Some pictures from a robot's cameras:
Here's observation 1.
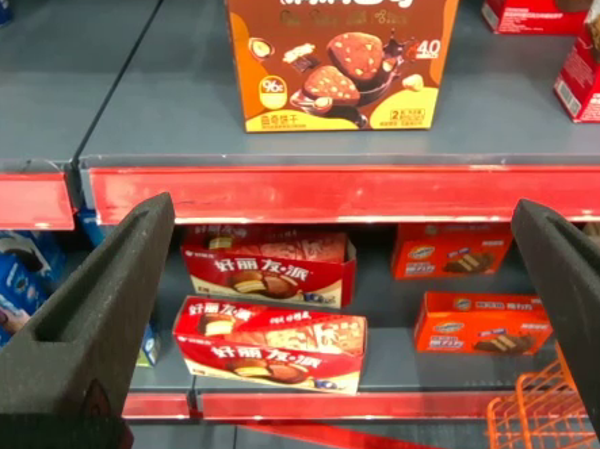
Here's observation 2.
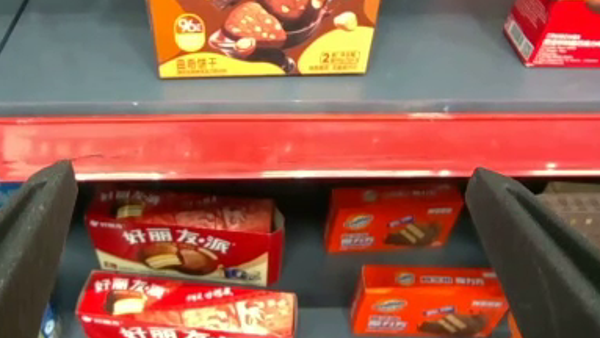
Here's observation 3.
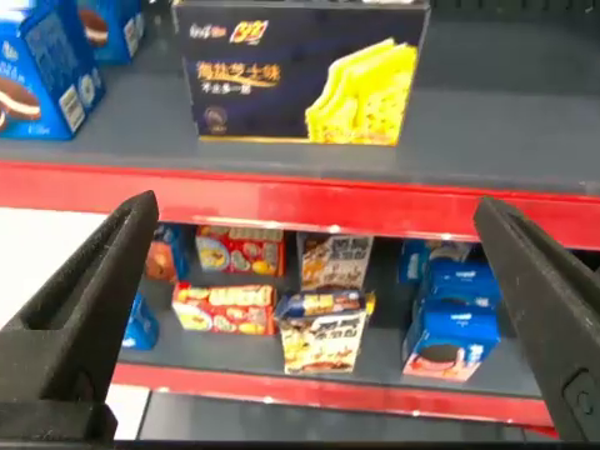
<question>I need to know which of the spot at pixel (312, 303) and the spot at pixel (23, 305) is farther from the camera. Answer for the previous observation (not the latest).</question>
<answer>spot at pixel (312, 303)</answer>
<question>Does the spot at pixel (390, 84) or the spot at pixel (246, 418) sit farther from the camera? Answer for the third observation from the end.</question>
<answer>spot at pixel (246, 418)</answer>
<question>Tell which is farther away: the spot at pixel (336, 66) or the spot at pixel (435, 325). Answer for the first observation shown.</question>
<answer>spot at pixel (435, 325)</answer>
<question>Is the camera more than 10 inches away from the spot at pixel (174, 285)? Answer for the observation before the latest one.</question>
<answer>Yep.</answer>
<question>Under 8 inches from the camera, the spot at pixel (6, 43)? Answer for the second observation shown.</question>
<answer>Nope.</answer>
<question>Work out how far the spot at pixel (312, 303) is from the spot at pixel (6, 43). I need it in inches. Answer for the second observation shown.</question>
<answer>18.2</answer>
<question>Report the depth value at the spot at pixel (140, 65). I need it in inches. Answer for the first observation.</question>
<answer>14.8</answer>
